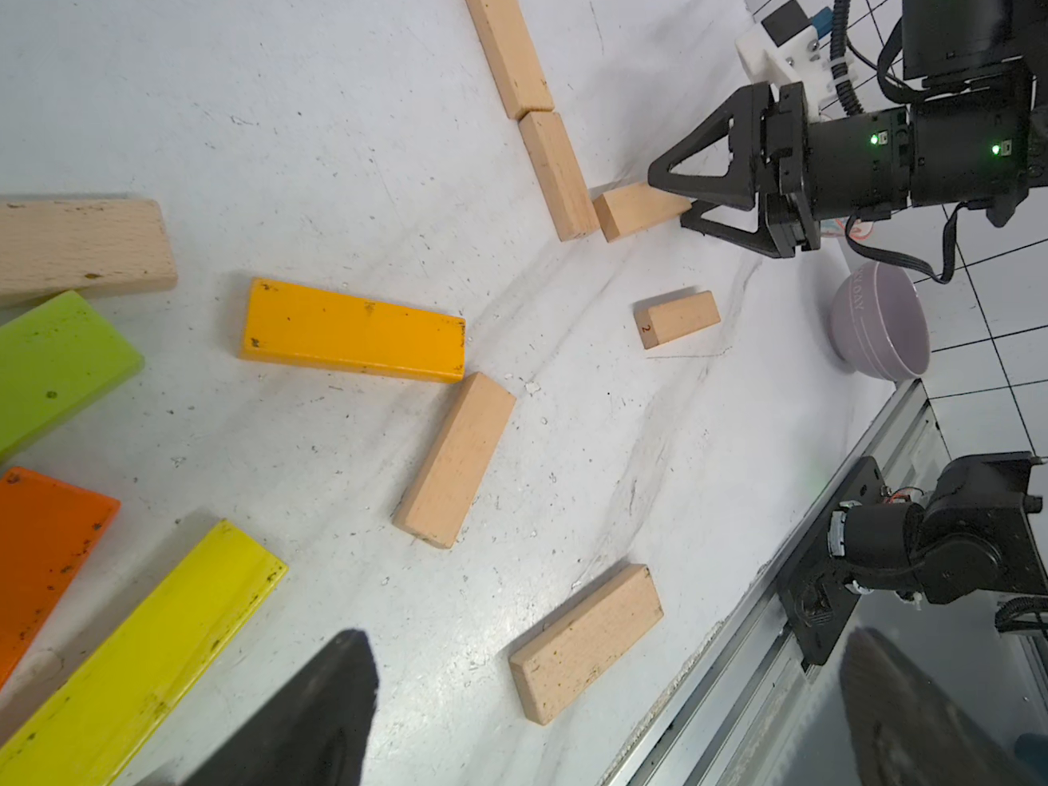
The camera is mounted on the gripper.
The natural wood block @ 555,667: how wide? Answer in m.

The natural wood block @ 555,667 is approximately 0.035 metres in width.

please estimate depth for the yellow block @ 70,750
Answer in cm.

The camera is separated from the yellow block @ 70,750 by 15.4 centimetres.

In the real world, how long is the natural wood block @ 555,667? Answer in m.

Judging from the image, the natural wood block @ 555,667 is about 0.090 metres long.

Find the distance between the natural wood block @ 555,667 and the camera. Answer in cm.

The estimated depth of the natural wood block @ 555,667 from the camera is 25.5 centimetres.

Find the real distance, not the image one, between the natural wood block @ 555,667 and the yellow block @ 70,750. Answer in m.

Going straight from the natural wood block @ 555,667 to the yellow block @ 70,750 covers 0.169 metres.

